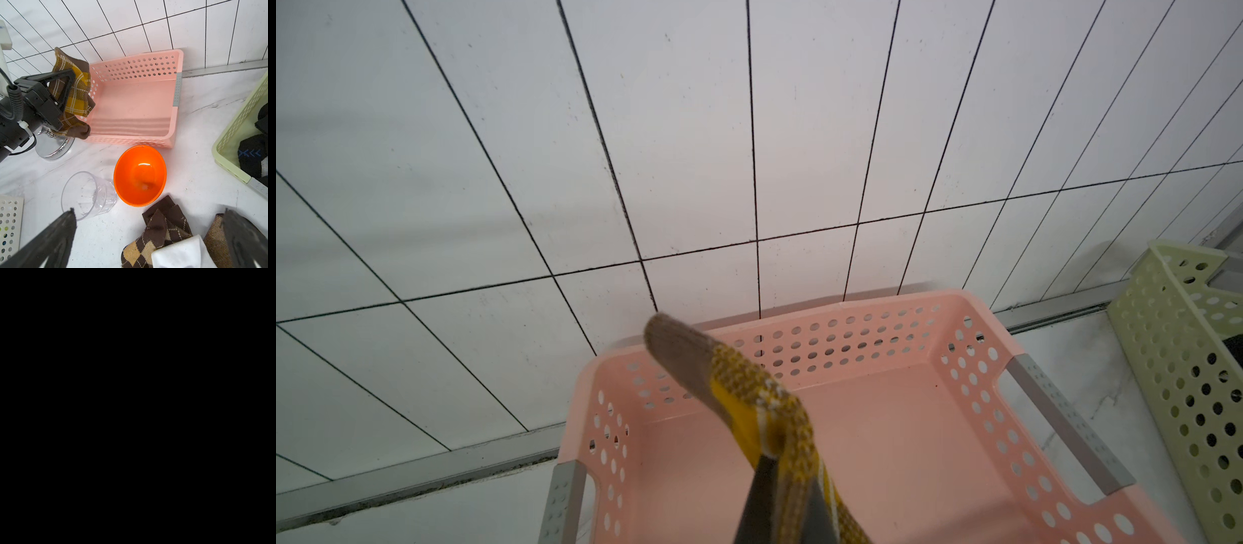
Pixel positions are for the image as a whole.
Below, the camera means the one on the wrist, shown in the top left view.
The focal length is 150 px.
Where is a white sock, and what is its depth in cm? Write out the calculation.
Position in the image: (181, 255)
Edge pixels: (154, 251), (207, 251)
Size in the image = 207 − 154 = 53 px
Physical size ≈ 8.4 cm
Distance = focal length × physical size / size in the image = 150 × 8.4 / 53 = 23.8 cm
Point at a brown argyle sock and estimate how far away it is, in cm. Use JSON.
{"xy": [163, 231], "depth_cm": 25.4}
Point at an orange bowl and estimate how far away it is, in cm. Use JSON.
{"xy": [139, 176], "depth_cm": 33.7}
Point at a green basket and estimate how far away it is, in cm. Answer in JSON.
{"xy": [241, 116], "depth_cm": 27.1}
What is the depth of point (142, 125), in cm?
40.1
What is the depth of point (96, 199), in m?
0.27
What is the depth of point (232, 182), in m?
0.29
